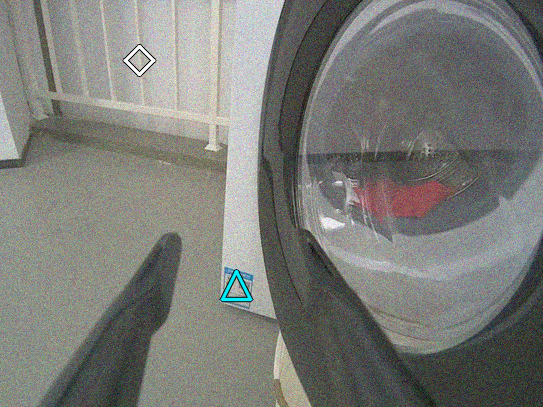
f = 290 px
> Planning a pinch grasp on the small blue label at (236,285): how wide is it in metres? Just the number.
0.06
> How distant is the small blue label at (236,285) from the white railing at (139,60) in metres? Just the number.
0.97
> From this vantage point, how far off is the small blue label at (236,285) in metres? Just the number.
0.61
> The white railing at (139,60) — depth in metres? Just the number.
1.13
